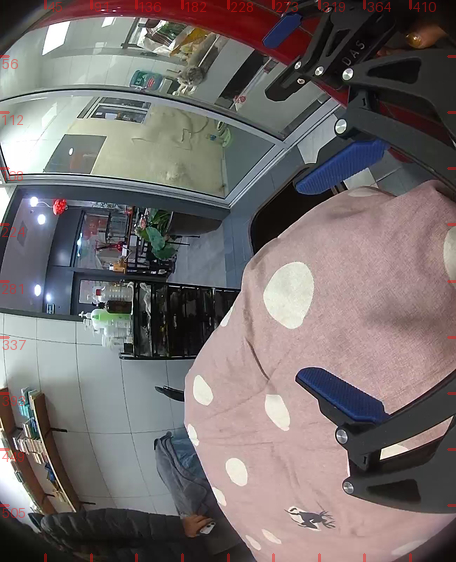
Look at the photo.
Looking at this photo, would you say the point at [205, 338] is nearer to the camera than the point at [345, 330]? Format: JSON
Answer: {"answer": false}
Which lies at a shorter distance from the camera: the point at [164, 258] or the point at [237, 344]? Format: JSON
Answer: {"answer": "point at [237, 344]"}
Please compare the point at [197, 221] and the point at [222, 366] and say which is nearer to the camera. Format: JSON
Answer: {"answer": "point at [222, 366]"}
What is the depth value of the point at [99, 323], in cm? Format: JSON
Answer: {"answer_cm": 87.4}
